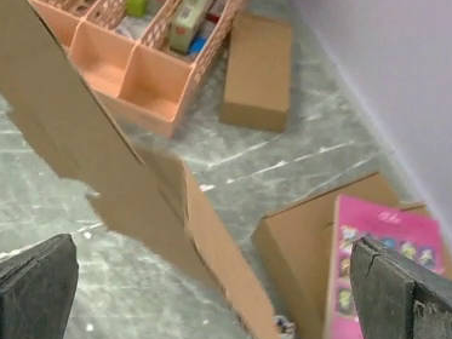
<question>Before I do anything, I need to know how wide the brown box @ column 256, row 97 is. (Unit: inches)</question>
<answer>Maybe 3.6 in.</answer>
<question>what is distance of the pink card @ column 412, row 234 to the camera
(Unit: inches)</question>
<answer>21.8 in from the camera.</answer>
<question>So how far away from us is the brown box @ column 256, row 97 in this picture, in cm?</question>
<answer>Close to 67.1 cm.</answer>
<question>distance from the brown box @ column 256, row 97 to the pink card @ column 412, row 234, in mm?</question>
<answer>About 279 mm apart.</answer>
